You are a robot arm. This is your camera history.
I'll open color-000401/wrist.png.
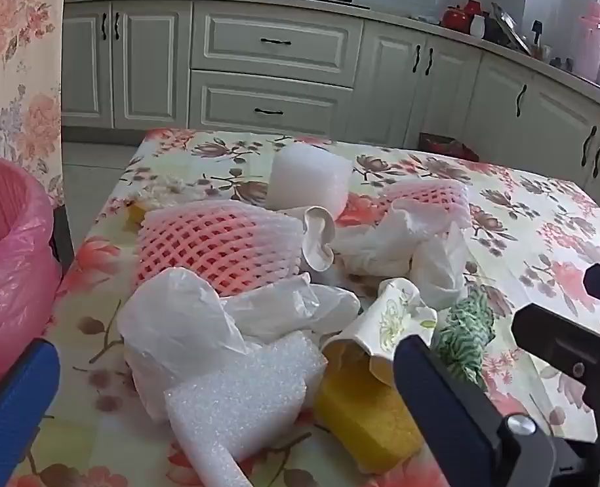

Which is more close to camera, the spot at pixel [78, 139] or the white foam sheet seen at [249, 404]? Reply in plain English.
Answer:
Of the white foam sheet seen at [249, 404] and the spot at pixel [78, 139], the one nearer the lens is the white foam sheet seen at [249, 404].
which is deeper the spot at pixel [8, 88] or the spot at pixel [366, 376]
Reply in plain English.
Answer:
Of the pair the spot at pixel [8, 88] and the spot at pixel [366, 376], the one farther out is the spot at pixel [8, 88].
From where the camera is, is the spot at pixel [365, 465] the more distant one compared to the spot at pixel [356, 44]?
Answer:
No
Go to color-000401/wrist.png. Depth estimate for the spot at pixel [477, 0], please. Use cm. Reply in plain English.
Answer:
Measured from the camera, the spot at pixel [477, 0] is 191 cm away.
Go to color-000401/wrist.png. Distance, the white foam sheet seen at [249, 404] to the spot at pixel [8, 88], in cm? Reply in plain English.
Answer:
The spot at pixel [8, 88] lies at a distance from the white foam sheet seen at [249, 404] of about 58 cm.
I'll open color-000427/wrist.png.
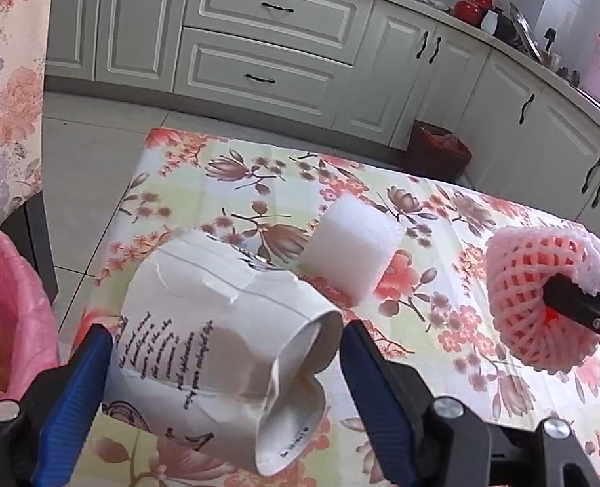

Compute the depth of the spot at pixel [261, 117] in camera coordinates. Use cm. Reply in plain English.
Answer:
Along the camera's viewing axis, the spot at pixel [261, 117] is 176 cm out.
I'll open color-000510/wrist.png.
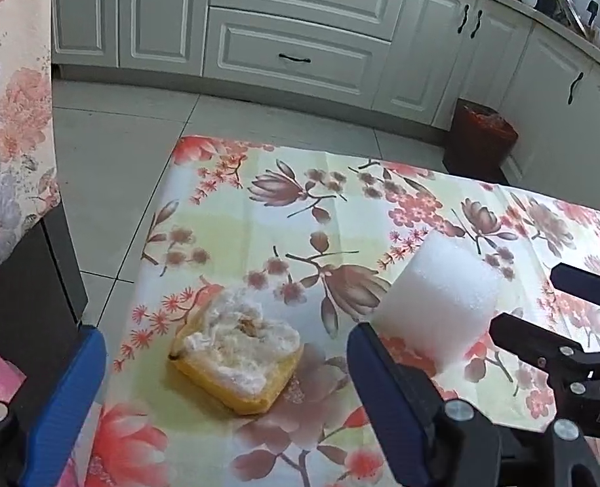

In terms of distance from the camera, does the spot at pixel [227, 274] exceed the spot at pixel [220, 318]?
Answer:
Yes
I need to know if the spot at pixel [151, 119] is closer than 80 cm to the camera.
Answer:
No
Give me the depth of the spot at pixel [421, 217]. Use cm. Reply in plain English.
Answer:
The camera is separated from the spot at pixel [421, 217] by 38 cm.
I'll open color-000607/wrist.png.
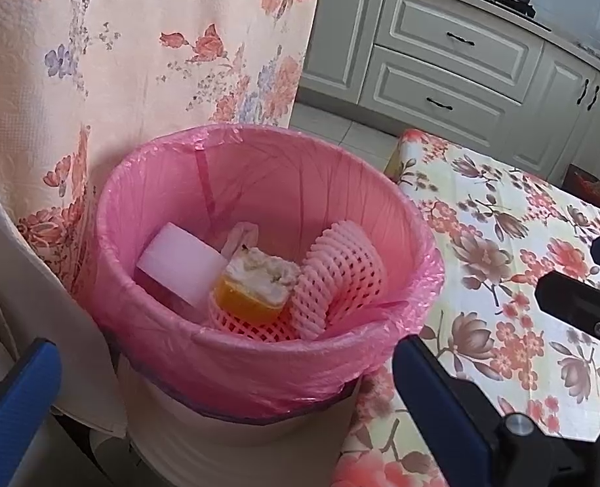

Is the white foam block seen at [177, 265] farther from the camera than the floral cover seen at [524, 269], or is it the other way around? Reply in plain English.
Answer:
Between the floral cover seen at [524, 269] and the white foam block seen at [177, 265], the one that lies farther from the camera is the floral cover.
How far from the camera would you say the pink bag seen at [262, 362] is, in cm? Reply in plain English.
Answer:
From the viewpoint of this photo, the pink bag seen at [262, 362] is 20 cm away.
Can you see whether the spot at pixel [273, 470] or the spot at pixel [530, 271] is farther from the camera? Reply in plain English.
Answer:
Comparing the spot at pixel [273, 470] with the spot at pixel [530, 271], the object at greater depth is the spot at pixel [530, 271].
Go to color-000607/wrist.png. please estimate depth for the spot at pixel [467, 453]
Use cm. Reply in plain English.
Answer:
The range from the camera to the spot at pixel [467, 453] is 7 cm.
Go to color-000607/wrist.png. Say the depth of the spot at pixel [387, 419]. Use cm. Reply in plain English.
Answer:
The camera sees the spot at pixel [387, 419] at a depth of 27 cm.
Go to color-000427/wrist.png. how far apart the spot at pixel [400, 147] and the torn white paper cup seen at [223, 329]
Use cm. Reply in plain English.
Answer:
The distance of the spot at pixel [400, 147] from the torn white paper cup seen at [223, 329] is about 190 cm.
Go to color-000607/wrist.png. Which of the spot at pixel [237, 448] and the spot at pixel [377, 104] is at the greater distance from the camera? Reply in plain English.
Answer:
Of the two, the spot at pixel [237, 448] and the spot at pixel [377, 104], the farther is the spot at pixel [377, 104].
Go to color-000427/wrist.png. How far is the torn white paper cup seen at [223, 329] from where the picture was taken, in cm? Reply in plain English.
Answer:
The torn white paper cup seen at [223, 329] lies at roughly 10 cm from the camera.
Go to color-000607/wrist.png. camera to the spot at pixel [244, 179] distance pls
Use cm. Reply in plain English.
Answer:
The camera is separated from the spot at pixel [244, 179] by 39 cm.
